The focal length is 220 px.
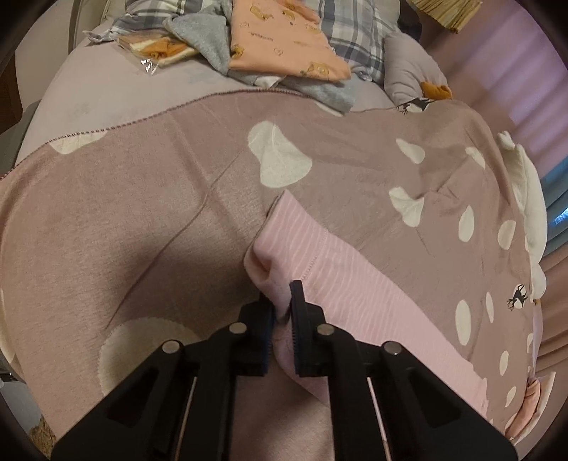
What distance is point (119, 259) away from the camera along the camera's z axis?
9.4 centimetres

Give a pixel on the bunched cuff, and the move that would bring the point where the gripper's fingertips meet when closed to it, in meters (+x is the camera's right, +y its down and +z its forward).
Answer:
(269, 270), offset (-0.008, -0.014, -0.013)

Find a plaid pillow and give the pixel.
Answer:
(354, 31)

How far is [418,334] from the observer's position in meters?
0.163

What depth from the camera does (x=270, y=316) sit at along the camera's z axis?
0.300ft

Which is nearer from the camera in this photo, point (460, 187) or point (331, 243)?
point (331, 243)

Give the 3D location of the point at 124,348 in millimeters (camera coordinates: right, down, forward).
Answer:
(-81, 59, 76)

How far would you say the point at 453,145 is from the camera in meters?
0.331

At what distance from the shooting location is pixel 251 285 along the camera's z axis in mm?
121

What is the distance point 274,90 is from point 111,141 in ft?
0.669

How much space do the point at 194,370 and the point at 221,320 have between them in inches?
1.74

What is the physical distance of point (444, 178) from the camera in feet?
0.971

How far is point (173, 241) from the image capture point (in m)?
0.112

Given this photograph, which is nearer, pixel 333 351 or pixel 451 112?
pixel 333 351

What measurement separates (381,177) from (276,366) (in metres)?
0.235

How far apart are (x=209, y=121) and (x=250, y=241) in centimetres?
11.5

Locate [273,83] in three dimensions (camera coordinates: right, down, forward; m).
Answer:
(-0.015, -0.192, 0.232)

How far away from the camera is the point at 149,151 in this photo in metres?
0.128
